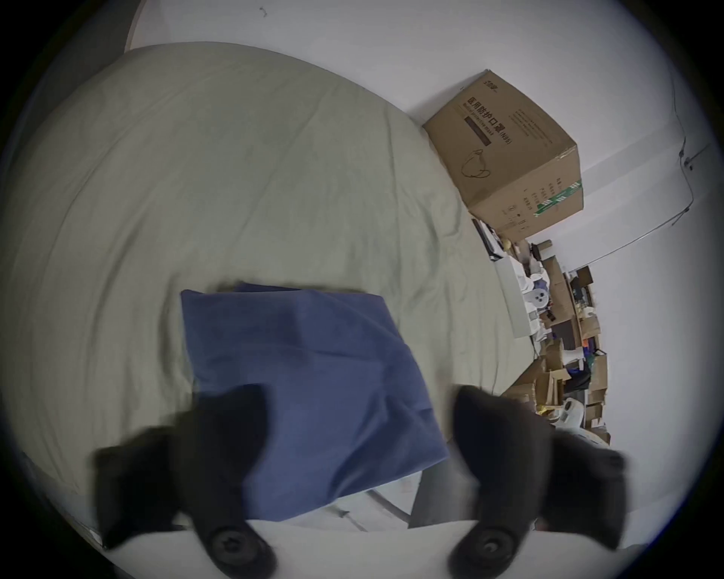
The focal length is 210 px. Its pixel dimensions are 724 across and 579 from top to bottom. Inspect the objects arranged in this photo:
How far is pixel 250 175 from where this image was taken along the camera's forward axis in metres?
0.226

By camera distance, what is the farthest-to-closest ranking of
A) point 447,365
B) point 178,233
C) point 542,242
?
point 542,242 → point 447,365 → point 178,233

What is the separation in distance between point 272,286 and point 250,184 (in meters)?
0.138

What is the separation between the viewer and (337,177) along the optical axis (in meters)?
0.318

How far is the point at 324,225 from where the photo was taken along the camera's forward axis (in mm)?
271

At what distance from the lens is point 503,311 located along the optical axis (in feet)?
1.884

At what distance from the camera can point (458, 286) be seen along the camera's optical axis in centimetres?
42.8

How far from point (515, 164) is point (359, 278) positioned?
714 mm

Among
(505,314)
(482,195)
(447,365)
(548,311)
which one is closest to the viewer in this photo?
(447,365)

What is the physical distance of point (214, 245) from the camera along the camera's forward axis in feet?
0.591

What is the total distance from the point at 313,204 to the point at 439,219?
33.7 centimetres

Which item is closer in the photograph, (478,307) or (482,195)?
(478,307)

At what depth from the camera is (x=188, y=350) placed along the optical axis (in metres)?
0.136

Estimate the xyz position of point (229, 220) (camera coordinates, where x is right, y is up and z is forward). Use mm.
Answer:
(-144, 76, 196)

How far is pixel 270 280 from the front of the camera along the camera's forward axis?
0.205m

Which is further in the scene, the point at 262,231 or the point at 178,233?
the point at 262,231

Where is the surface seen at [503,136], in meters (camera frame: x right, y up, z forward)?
(0.524, 0.573, 0.545)

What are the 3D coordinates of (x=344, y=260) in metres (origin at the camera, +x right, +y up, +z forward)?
(-0.023, 0.039, 0.271)

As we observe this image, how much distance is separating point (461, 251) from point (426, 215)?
5.48 inches

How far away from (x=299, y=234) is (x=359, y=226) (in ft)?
0.329

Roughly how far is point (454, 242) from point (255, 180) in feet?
1.461

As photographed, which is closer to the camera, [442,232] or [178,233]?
[178,233]

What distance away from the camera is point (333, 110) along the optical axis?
0.406 meters
